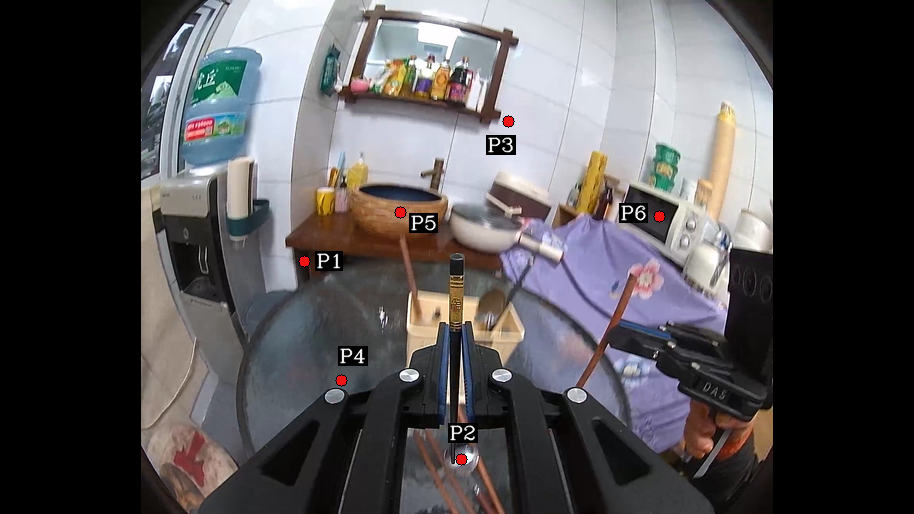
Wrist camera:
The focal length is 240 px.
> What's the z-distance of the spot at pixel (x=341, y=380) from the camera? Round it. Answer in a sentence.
I'd estimate 13 inches.
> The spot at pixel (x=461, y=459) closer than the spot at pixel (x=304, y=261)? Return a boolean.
True
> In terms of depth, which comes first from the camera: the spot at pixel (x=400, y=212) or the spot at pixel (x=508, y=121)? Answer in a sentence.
That's the spot at pixel (x=400, y=212).
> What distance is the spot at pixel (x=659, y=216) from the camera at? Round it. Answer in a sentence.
I'd say 29 inches.
